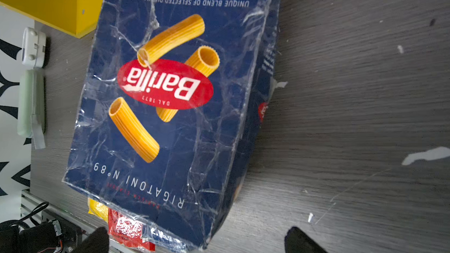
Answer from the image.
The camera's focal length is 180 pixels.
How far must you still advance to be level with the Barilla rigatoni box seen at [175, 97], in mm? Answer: 73 millimetres.
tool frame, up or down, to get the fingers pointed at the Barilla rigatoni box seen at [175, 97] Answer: Up.
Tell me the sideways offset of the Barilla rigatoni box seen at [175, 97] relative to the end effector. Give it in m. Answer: Left: 0.017 metres.
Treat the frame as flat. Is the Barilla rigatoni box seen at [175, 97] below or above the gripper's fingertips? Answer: Above.
